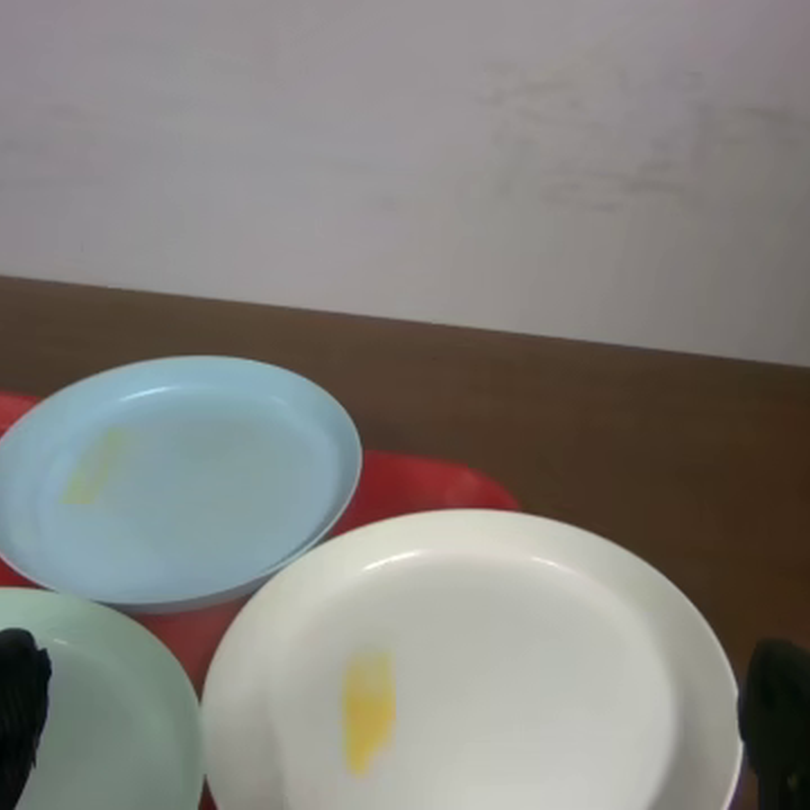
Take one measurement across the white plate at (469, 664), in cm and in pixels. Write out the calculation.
True span ≈ 18.5 cm
Edges: (214, 660), (725, 660)
Span in the image = 725 - 214 = 511 px
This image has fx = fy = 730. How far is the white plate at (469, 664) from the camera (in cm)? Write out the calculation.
Depth = focal length × true span / span in the image = 730 × 18.5 / 511 = 26.4 cm
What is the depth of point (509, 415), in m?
0.499
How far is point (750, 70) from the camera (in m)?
0.511
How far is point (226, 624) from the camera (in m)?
0.313
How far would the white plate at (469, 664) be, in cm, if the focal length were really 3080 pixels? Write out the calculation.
Depth = focal length × true span / span in the image = 3080 × 18.5 / 511 = 111.5 cm
